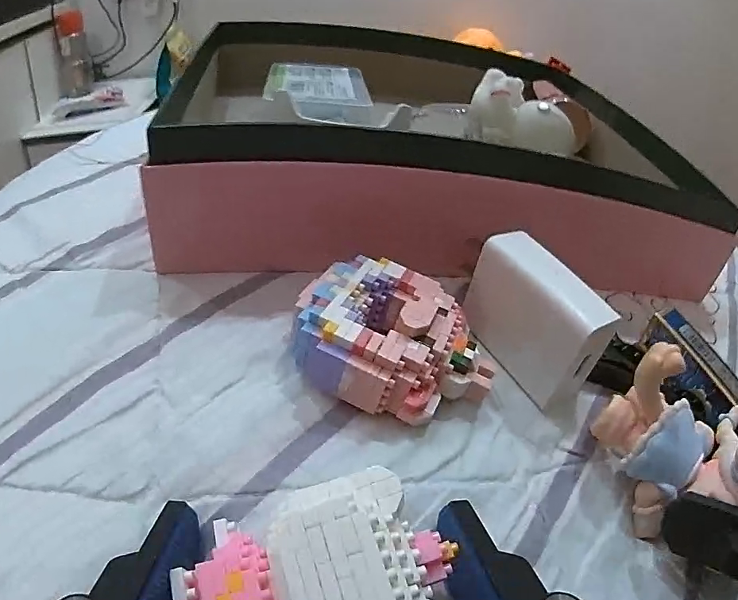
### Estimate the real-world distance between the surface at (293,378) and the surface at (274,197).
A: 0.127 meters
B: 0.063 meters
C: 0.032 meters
B

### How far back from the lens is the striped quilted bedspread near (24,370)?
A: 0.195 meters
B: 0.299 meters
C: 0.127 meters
C

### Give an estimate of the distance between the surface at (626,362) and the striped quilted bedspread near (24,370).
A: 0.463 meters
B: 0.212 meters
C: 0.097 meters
B

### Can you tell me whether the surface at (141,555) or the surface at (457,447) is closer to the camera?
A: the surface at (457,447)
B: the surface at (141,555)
B

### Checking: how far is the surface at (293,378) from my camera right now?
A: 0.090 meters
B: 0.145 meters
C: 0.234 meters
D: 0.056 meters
B

